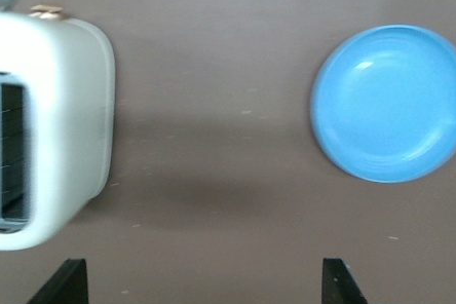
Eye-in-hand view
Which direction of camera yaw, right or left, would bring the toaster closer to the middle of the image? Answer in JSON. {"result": "left"}
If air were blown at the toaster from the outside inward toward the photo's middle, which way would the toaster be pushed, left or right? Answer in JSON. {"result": "right"}
